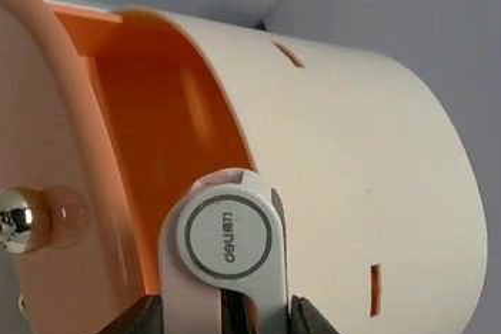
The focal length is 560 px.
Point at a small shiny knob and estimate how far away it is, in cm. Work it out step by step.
Location: (14, 219)
Endpoints: (17, 189), (17, 253)
Span in the image = 253 - 189 = 64 px
Actual span ≈ 2.1 cm
Distance = focal length * actual span / span in the image = 560 * 2.1 / 64 = 18.4 cm
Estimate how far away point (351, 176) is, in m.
0.235
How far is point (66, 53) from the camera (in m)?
0.174
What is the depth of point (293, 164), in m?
0.213
